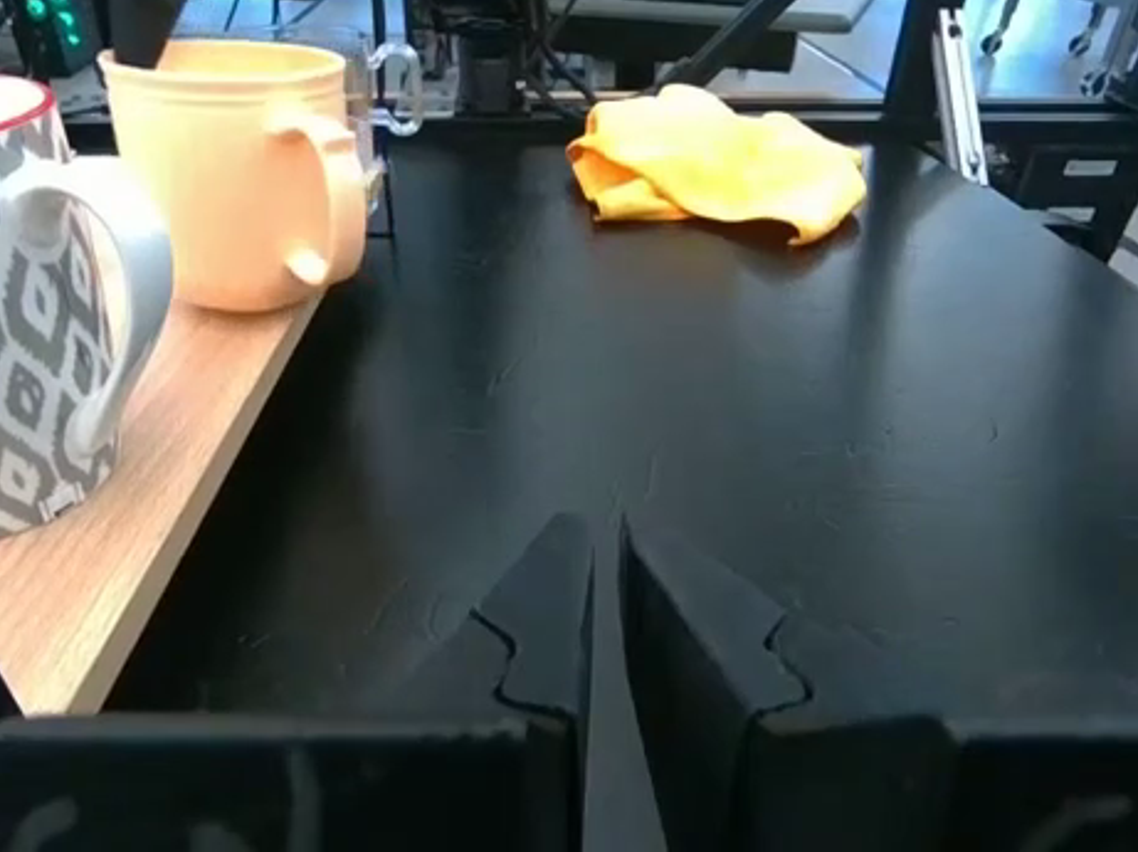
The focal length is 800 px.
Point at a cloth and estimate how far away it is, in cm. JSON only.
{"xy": [677, 159], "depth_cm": 54.7}
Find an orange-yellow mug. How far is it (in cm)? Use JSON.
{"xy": [233, 134], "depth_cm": 26.6}
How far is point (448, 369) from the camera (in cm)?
37.9
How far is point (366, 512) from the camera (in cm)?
29.4
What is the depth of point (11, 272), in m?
0.158
